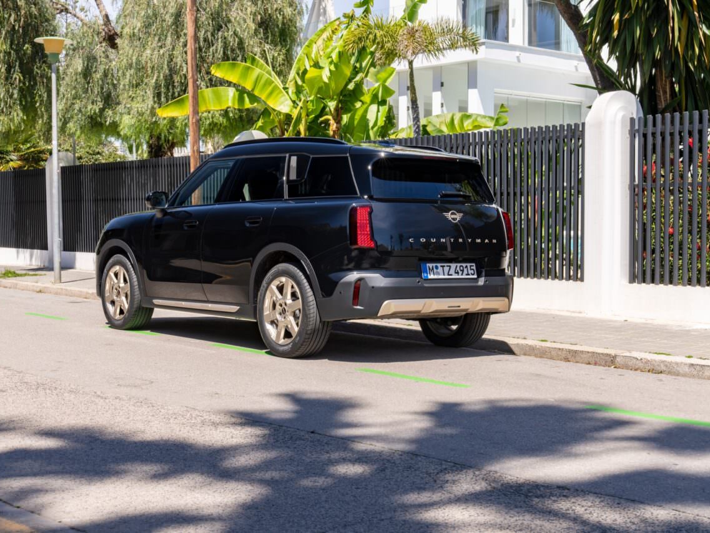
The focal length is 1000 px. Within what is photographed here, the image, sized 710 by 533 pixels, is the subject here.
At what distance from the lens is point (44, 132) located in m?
25.8

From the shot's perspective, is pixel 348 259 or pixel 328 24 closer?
pixel 348 259

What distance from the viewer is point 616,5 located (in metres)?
13.7

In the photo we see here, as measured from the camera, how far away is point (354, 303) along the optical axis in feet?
28.6

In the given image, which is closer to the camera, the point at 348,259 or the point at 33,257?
the point at 348,259

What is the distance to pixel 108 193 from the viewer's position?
71.4 feet

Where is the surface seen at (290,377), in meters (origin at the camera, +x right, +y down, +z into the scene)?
(-0.53, 0.92, 8.32)

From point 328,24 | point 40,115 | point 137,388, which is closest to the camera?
point 137,388

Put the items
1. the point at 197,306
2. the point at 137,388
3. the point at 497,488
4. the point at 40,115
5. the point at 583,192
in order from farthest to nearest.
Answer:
the point at 40,115
the point at 583,192
the point at 197,306
the point at 137,388
the point at 497,488

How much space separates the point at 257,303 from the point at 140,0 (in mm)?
16035

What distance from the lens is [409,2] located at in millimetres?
22999

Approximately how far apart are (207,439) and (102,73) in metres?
21.0

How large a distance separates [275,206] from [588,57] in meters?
8.55

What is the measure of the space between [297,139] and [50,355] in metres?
3.16

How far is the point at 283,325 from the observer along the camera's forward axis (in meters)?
9.40

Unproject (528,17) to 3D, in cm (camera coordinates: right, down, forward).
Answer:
(482, -692, 2788)

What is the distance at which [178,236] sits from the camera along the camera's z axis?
10.6 metres

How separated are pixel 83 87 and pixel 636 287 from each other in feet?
57.6

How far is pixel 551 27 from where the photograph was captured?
28.3m

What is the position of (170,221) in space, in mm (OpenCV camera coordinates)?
(-1987, -485, 10785)

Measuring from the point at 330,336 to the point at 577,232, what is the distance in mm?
3597

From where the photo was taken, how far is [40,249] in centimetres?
2402
